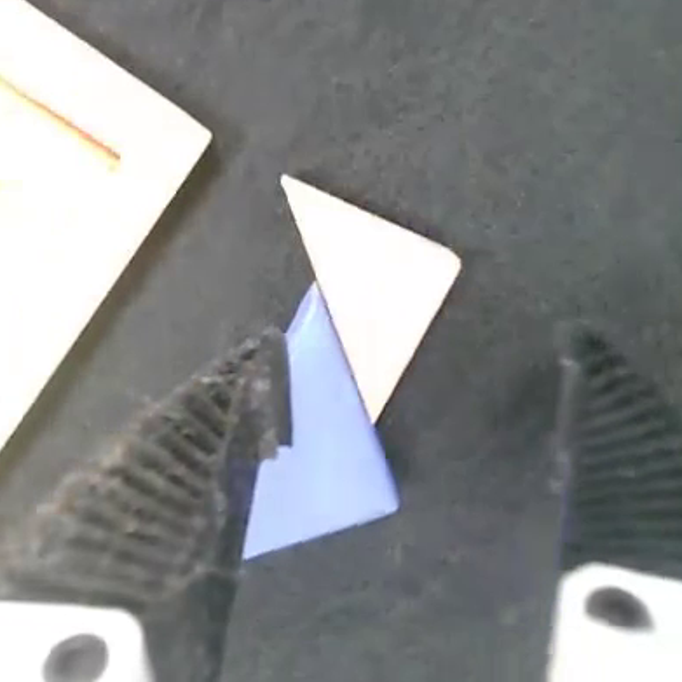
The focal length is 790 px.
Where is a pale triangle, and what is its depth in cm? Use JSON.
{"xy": [374, 290], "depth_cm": 14.5}
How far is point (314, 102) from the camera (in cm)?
13.8
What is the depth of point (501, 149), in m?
0.143
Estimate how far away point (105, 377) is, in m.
0.151
